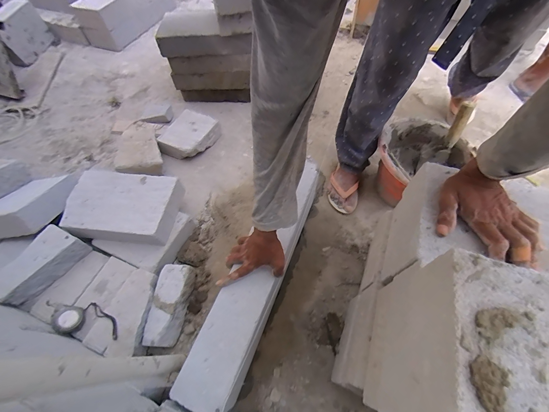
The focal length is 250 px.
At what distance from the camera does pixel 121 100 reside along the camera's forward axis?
1.29 m

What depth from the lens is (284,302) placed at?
0.72 metres

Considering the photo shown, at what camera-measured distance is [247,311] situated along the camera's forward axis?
51.5 cm

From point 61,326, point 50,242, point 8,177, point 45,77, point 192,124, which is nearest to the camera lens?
point 61,326

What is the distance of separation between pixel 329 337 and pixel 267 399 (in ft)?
0.69

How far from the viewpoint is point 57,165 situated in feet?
3.49

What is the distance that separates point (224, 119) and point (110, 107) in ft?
1.98

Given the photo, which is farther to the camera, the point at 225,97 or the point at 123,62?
the point at 123,62

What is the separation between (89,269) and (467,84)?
51.96 inches

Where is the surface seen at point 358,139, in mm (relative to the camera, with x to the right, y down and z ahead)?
(254, -200, 753)

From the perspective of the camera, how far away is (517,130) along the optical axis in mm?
316

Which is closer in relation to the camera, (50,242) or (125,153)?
(50,242)

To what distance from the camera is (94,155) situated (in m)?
1.06

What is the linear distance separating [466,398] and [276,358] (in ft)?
1.76

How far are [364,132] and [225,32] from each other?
2.052 ft

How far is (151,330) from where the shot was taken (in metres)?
0.62

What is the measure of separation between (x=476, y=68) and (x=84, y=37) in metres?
2.09

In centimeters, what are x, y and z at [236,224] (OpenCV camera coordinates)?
(-13.3, 6.3, 86.3)

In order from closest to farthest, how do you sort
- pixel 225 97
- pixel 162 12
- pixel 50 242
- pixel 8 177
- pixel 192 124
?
pixel 50 242, pixel 8 177, pixel 192 124, pixel 225 97, pixel 162 12

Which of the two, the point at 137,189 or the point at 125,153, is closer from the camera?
the point at 137,189

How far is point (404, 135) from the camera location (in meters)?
0.86

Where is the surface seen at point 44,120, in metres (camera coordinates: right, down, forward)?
(-1.120, -0.418, 1.214)

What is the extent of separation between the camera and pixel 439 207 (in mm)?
399
